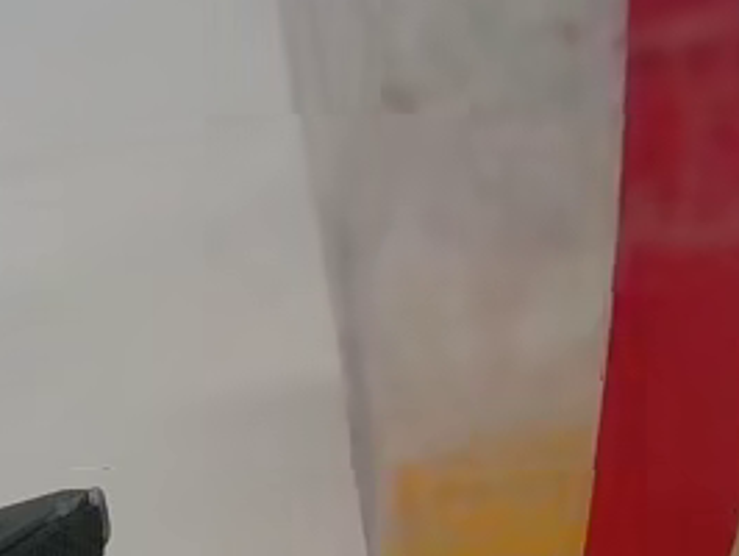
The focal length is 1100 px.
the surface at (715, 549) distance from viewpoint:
8 centimetres.
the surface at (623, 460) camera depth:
8 centimetres.
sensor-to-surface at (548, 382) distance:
8 centimetres.
